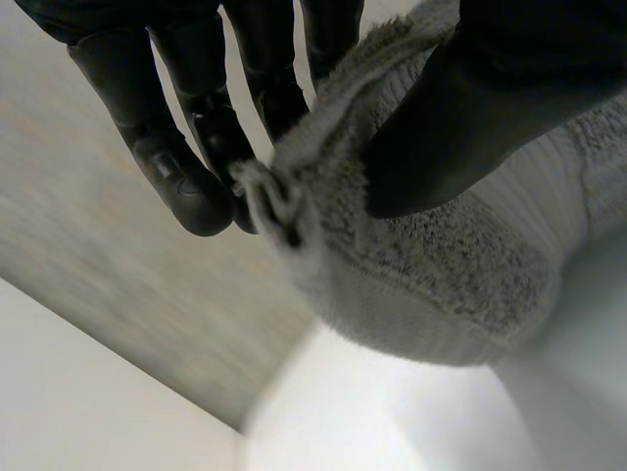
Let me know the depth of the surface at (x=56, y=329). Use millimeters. 609 mm.
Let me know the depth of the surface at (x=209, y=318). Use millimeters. 677 mm.
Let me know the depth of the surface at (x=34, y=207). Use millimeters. 622 mm.
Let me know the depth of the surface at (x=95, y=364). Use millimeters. 601 mm.
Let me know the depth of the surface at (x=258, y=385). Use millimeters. 698 mm.
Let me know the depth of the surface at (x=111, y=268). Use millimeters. 646 mm.
